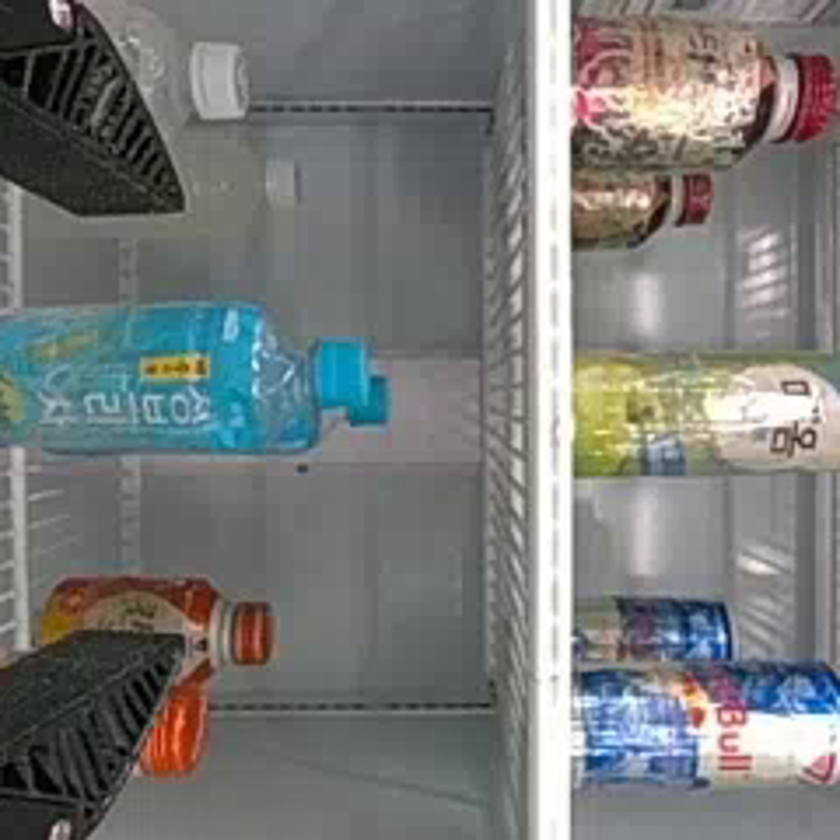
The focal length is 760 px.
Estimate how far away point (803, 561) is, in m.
0.63
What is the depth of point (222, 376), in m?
0.32
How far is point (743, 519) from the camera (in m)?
0.63
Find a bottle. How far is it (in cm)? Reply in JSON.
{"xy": [166, 376], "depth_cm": 31.6}
